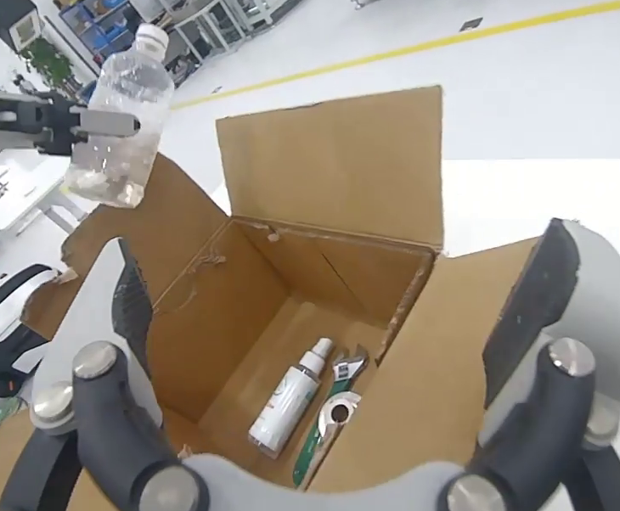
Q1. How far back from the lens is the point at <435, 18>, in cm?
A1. The camera is 247.2 centimeters from the point at <435, 18>.

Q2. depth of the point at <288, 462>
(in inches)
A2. The depth is 17.3 inches.

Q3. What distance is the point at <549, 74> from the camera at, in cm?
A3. It's 155.7 centimeters away.

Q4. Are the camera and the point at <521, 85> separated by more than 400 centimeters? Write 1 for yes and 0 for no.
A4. 0

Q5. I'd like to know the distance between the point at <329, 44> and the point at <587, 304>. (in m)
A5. It comes to 3.589 meters.

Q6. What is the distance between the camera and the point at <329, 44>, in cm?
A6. 321.2 centimeters from the camera.

